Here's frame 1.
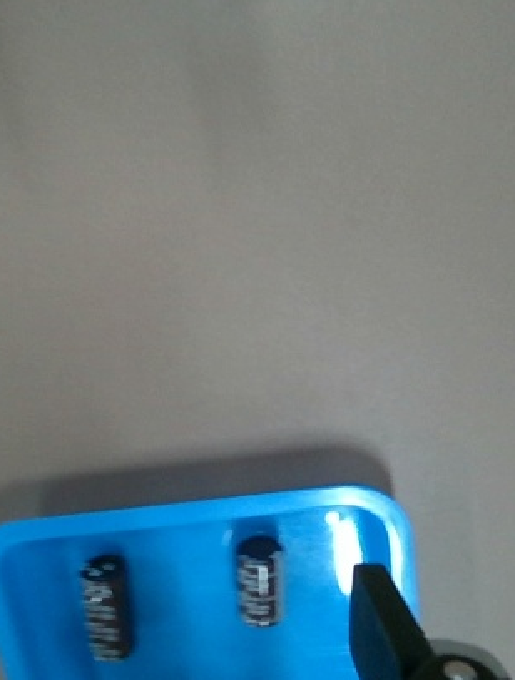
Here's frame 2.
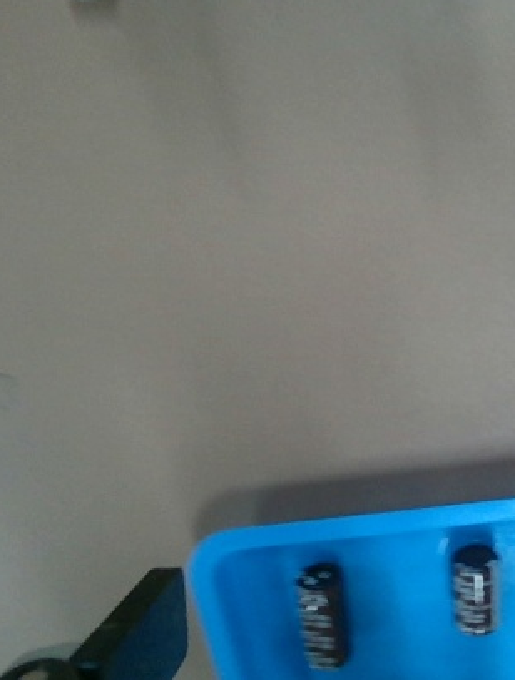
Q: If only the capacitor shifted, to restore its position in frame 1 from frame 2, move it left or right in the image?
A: left
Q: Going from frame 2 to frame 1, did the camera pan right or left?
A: right
